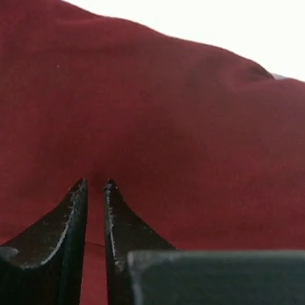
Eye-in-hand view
Query: State whether the maroon cloth at 132,110 appears left or right of the gripper.
a. right
b. left
Result: a.
Query: remaining gripper advance to the maroon cloth at 132,110?
a. 0.02 meters
b. 0.03 meters
Result: b.
